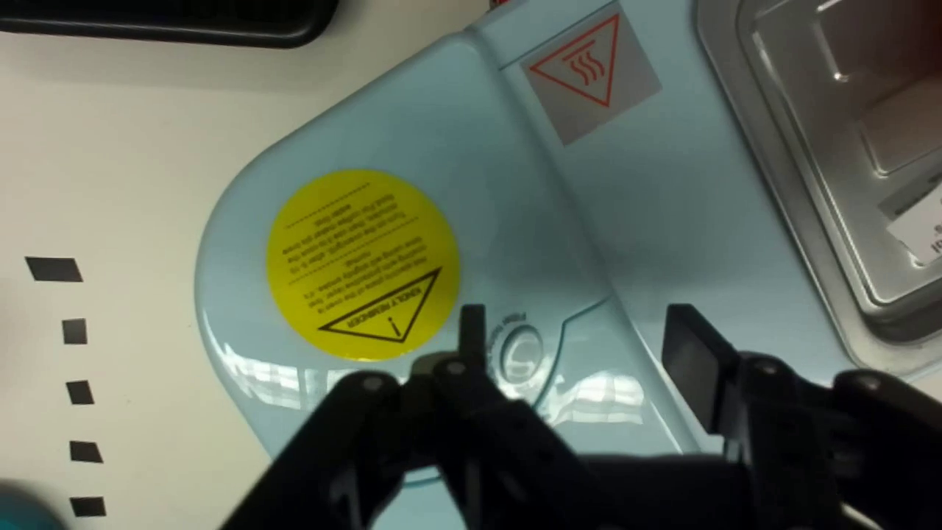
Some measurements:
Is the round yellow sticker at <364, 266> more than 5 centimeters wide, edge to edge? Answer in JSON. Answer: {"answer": true}
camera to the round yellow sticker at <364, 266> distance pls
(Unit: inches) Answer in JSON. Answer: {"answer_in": 6.9}
